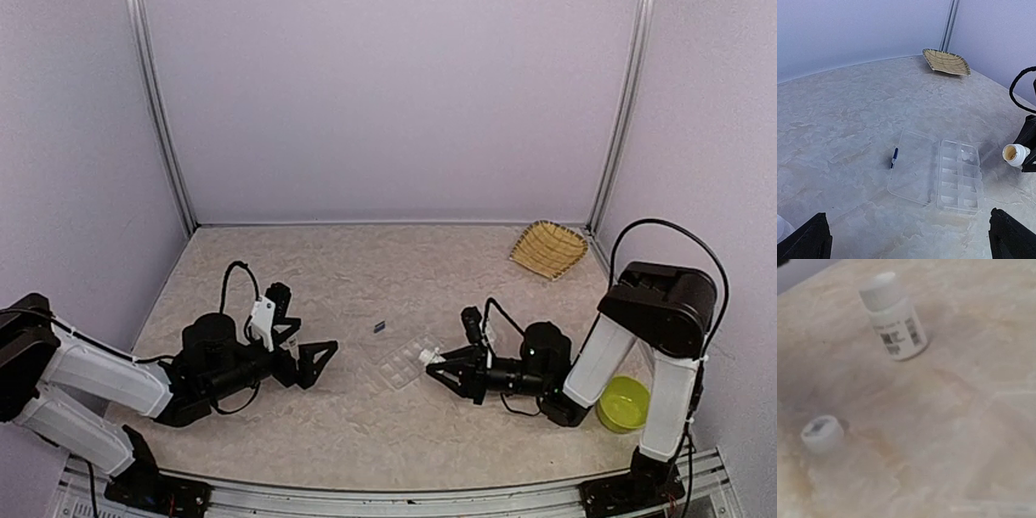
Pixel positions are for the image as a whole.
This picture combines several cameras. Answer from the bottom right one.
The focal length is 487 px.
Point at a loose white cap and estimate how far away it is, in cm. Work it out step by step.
Pixel: (822, 432)
Endpoints: (806, 445), (839, 423)
Size in pixels = √((839 - 806)² + (445 - 423)²) = 40 px
True size ≈ 2.5 cm
Distance from the camera = focal length · true size / size in pixels = 487 · 2.5 / 40 = 30.4 cm
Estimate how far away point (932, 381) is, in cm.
31.4
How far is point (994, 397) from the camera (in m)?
0.274
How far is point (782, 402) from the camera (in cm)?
38.2
